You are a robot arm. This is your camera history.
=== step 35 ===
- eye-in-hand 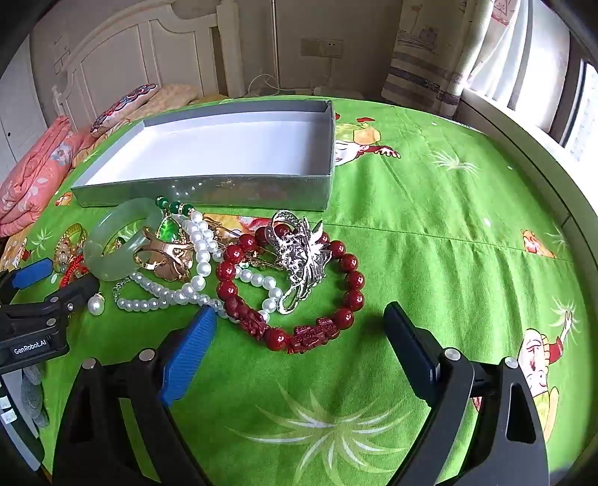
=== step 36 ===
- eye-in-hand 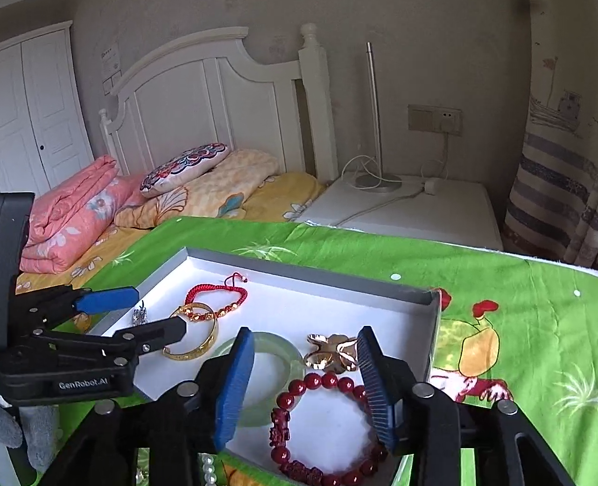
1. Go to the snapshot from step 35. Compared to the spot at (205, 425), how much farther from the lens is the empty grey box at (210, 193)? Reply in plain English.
The depth gap between the spot at (205, 425) and the farther empty grey box at (210, 193) is 0.077 meters.
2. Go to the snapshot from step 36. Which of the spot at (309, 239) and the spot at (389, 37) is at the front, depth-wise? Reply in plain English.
Measured from the camera, the closer of the spot at (309, 239) and the spot at (389, 37) is the spot at (309, 239).
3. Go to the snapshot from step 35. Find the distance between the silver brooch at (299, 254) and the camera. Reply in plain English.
The silver brooch at (299, 254) has a depth from the camera of 0.130 meters.
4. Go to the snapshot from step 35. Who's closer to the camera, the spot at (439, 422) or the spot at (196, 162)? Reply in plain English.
Measured from the camera, the closer of the spot at (439, 422) and the spot at (196, 162) is the spot at (439, 422).
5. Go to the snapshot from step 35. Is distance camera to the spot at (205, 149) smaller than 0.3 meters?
Yes.
